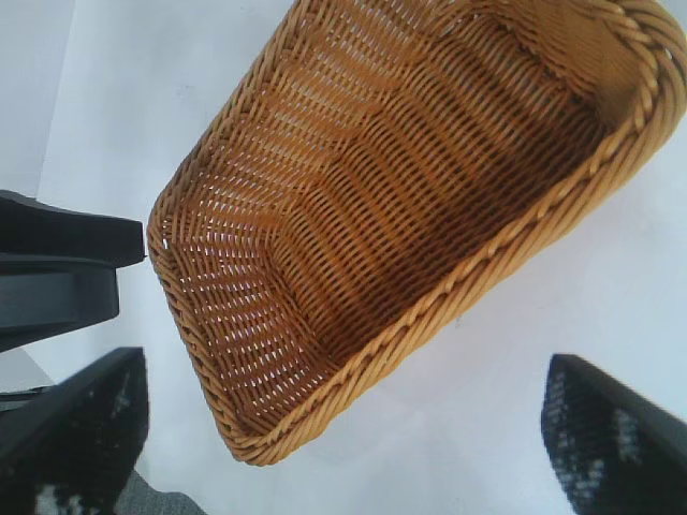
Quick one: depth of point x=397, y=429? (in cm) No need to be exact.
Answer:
32 cm
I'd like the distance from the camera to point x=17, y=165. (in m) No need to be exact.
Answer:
0.63 m
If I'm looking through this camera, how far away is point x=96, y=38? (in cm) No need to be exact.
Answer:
59 cm
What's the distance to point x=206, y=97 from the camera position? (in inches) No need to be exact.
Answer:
18 in
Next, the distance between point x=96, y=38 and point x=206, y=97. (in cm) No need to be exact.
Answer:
21 cm
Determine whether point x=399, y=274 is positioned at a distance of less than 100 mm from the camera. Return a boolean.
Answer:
false
